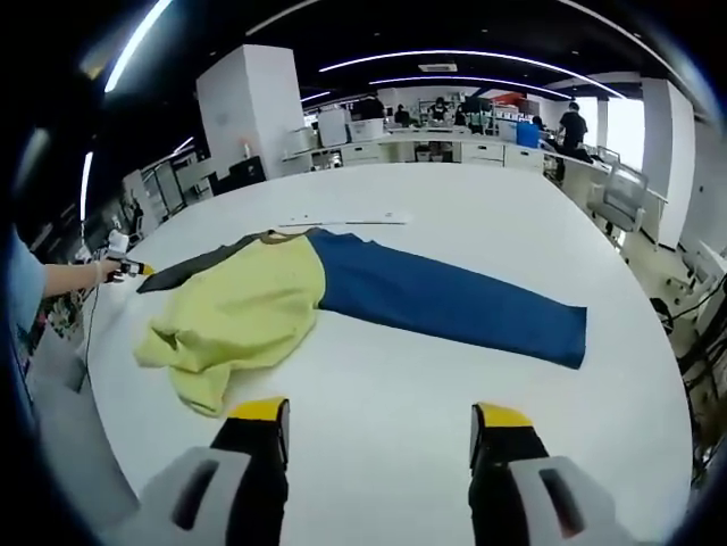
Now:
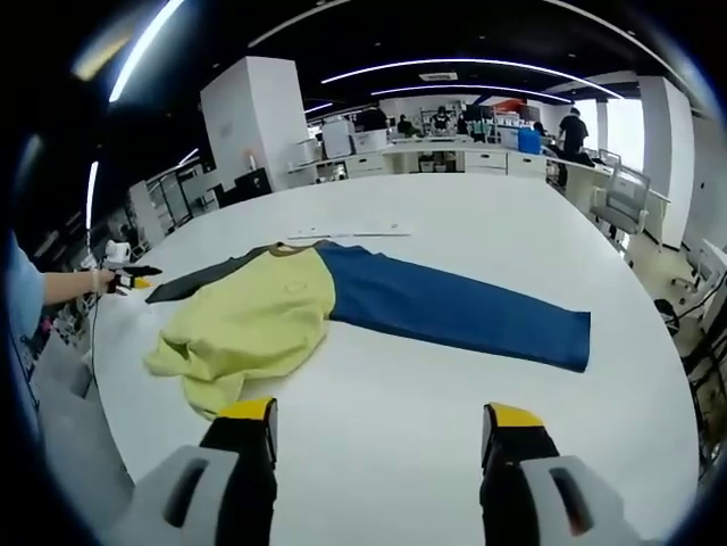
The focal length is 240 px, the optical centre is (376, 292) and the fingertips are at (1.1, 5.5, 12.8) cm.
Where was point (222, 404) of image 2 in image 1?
[208, 395]
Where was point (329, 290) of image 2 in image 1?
[320, 279]
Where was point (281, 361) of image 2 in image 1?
[268, 351]
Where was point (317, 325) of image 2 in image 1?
[306, 315]
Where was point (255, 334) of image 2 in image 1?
[243, 324]
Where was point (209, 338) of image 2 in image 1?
[197, 328]
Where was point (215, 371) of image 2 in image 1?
[202, 362]
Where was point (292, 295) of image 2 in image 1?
[282, 283]
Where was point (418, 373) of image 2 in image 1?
[410, 366]
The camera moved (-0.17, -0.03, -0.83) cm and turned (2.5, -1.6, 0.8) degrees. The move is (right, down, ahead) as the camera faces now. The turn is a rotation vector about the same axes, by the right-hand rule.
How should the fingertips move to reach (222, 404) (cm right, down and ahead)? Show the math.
In image 1: (208, 395)
Lens distortion: too large to triangulate
Depth ≈ 19.0 cm
Right of the camera ≈ -15.9 cm
Down from the camera ≈ 11.5 cm
From the fingertips = (right, down, depth) - fingertips = (-15.9, 11.5, 19.0) - (1.1, 5.5, 12.8) = (-17.0, 6.0, 6.2) cm
Between the fingers? no
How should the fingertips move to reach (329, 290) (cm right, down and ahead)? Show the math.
In image 1: (320, 279)
Lens distortion: small
With the camera's turn undone = (320, 279) rotated by (-2.5, 1.6, -0.8) degrees = (327, 290)
Disparity in x = 327 - 329 = -2 px, too small to triangulate
Depth ≈ 32.0 cm
Right of the camera = (x - centre x) · depth / focal length = (329 - 376) · 32.0 / 240 = -6.3 cm
Down from the camera = (y - centre y) · depth / focal length = (290 - 292) · 32.0 / 240 = -0.3 cm
From the fingertips = (right, down, depth) - fingertips = (-6.3, -0.3, 32.0) - (1.1, 5.5, 12.8) = (-7.4, -5.8, 19.2) cm
Between the fingers? no
